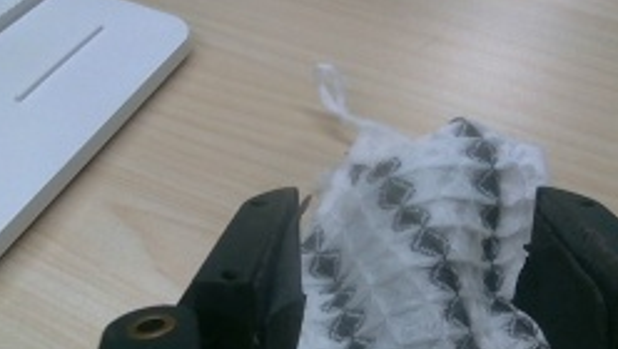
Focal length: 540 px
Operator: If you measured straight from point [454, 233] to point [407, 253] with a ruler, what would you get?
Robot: 16 millimetres
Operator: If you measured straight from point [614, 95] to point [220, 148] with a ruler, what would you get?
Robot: 189 millimetres
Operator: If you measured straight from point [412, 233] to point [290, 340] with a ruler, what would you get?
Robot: 72 millimetres
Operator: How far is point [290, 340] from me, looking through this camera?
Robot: 87 millimetres
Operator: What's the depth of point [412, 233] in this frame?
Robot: 150 millimetres
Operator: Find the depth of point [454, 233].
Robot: 151 millimetres
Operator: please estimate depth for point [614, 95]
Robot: 251 millimetres
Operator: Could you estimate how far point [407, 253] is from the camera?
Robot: 147 millimetres
